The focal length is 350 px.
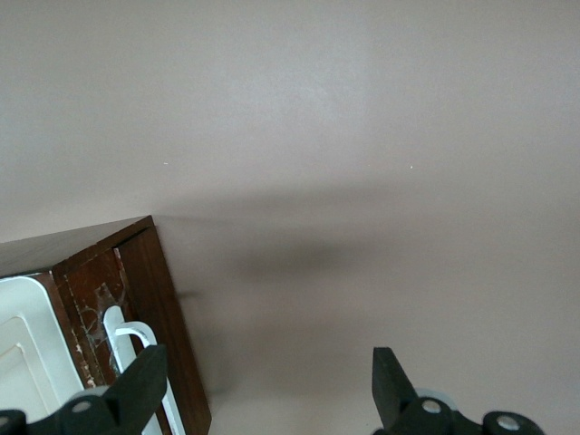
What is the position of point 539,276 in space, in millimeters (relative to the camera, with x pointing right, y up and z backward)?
(362, -80, -513)

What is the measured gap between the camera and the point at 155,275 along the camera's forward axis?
463mm

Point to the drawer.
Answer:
(149, 316)

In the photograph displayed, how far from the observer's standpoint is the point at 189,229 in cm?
49.7

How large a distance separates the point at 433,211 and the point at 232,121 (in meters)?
0.301

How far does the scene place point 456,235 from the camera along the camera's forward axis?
0.497 m

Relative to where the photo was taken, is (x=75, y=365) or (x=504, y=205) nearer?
(x=75, y=365)

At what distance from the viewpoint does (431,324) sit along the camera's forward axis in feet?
1.751

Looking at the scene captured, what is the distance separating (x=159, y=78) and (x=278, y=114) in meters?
0.158

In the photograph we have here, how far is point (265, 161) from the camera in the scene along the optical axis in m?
0.473

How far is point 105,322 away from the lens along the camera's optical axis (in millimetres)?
343

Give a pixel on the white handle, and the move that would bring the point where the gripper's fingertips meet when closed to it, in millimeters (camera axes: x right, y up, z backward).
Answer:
(127, 350), offset (-160, -80, -199)

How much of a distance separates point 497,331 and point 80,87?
68.7cm

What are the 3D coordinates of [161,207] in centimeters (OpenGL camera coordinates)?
(-18.3, 2.2, -49.0)

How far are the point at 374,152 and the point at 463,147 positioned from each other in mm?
118

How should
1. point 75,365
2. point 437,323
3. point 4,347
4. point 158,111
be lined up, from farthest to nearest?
point 437,323 > point 158,111 > point 75,365 > point 4,347

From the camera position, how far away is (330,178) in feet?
1.570

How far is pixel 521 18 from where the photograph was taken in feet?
1.402

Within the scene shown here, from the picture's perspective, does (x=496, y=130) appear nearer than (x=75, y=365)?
No
